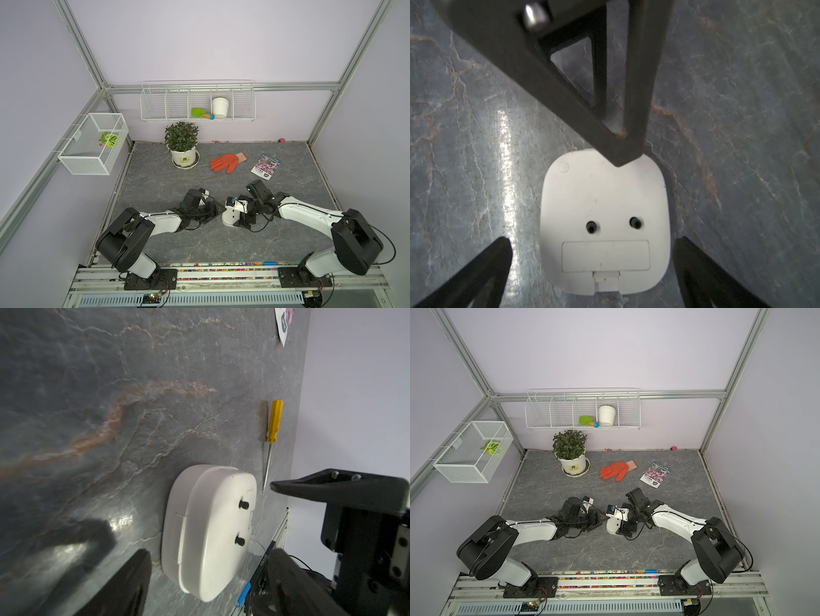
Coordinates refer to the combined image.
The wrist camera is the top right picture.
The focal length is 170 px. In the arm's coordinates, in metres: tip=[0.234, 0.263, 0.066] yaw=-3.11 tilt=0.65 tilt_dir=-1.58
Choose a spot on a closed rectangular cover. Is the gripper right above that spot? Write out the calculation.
Closed rectangular cover: pixel (605, 256)
Where the gripper would land: (590, 238)
Gap right in the image ≈ 0.010 m
Gap up in the image ≈ -0.010 m
Image right, in the arm's axes = (cos(yaw), sin(yaw)) = (cos(-3.11), sin(-3.11)) = (-1.000, -0.032)
Image up, in the arm's axes = (-sin(yaw), cos(yaw)) = (0.032, -1.000)
Move = gap right × image right + gap up × image up = 0.010 × (-1.000, -0.032) + (-0.010) × (0.032, -1.000) = (-0.010, 0.010) m
New position = tip + move = (0.234, 0.263) + (-0.010, 0.010) = (0.224, 0.273) m
Length of the move = √((-0.010)² + 0.010²) = 0.014 m
Lined up (within 0.02 m)? 0.014 < 0.02, so yes
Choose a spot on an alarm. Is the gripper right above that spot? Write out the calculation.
Alarm: pixel (605, 213)
Where the gripper would land: (590, 238)
Gap right in the image ≈ 0.009 m
Gap up in the image ≈ 0.014 m
Image right, in the arm's axes = (cos(yaw), sin(yaw)) = (cos(-3.11), sin(-3.11)) = (-1.000, -0.032)
Image up, in the arm's axes = (-sin(yaw), cos(yaw)) = (0.032, -1.000)
Move = gap right × image right + gap up × image up = 0.009 × (-1.000, -0.032) + 0.014 × (0.032, -1.000) = (-0.009, -0.014) m
New position = tip + move = (0.234, 0.263) + (-0.009, -0.014) = (0.225, 0.249) m
Length of the move = √((-0.009)² + (-0.014)²) = 0.017 m
Lined up (within 0.02 m)? 0.017 < 0.02, so yes
